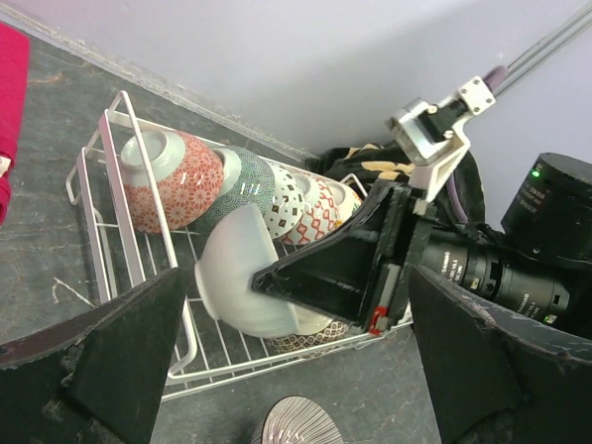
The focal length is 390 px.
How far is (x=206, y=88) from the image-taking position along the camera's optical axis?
2.190 feet

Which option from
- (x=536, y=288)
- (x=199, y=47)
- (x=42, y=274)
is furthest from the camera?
(x=199, y=47)

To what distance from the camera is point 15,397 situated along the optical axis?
61 mm

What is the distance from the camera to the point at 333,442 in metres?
0.388

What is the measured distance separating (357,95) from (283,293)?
0.609 metres

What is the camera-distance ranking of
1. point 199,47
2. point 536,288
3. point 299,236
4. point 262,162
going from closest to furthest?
point 536,288
point 262,162
point 299,236
point 199,47

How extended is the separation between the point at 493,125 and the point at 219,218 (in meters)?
0.739

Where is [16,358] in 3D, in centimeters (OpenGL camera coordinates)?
(-5.1, -2.5, -7.0)

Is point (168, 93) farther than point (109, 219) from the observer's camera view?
Yes

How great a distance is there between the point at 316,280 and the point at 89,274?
0.238 m

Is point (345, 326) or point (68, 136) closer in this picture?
point (345, 326)

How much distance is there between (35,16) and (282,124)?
0.426 m

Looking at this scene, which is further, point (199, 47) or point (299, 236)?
point (199, 47)

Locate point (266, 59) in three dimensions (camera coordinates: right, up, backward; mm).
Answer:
(-50, 273, -654)

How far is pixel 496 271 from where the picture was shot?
0.827 ft

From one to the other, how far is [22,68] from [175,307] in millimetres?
473

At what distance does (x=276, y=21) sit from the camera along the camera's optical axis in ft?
1.977

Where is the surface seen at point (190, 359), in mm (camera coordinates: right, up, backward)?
(-66, -86, -241)

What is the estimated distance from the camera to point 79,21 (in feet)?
1.731

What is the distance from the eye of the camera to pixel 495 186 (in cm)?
84.7

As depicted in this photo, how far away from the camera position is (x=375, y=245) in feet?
0.852

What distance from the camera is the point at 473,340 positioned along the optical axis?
0.304ft

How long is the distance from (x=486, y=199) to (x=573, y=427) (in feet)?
2.902
